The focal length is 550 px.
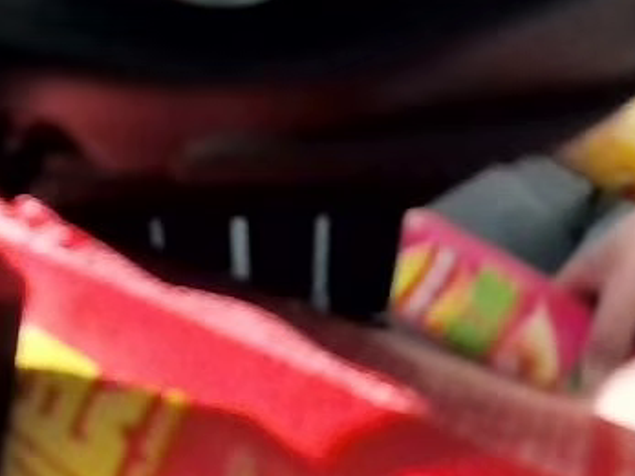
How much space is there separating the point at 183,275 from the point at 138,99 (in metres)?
0.04

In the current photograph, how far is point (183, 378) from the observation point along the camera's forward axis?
74 millimetres

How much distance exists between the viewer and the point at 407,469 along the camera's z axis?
66 mm

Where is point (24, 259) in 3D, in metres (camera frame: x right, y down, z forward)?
(-0.048, 0.003, 0.088)

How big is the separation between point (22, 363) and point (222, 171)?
4.5 centimetres

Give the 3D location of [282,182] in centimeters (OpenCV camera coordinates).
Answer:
(-0.4, -0.6, 6.5)

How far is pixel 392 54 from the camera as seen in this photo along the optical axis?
51mm

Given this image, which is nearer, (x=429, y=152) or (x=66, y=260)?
(x=429, y=152)

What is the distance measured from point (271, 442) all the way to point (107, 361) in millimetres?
27

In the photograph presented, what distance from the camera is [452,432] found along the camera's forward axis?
0.07 meters

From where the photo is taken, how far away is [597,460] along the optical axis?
0.07 metres

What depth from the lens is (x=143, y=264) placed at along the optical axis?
88 millimetres

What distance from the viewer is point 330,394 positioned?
7.2 centimetres

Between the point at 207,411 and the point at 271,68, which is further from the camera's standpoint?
the point at 207,411

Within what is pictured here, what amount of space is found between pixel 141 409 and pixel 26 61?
1.79 inches

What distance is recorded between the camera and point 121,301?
0.08 metres
